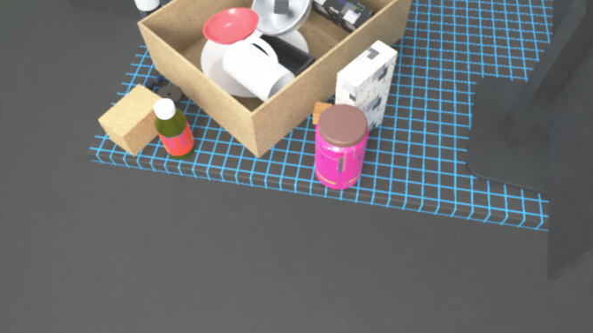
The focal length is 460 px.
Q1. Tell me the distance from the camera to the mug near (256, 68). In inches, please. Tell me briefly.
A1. About 29.3in from the camera.

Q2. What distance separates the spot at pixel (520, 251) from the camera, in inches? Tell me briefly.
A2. About 60.7in.

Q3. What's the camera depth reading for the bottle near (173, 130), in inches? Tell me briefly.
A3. It's roughly 28.2in from the lens.

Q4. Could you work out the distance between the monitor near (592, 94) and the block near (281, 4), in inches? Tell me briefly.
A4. roughly 20.5in

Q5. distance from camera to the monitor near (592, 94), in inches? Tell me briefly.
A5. 21.5in.

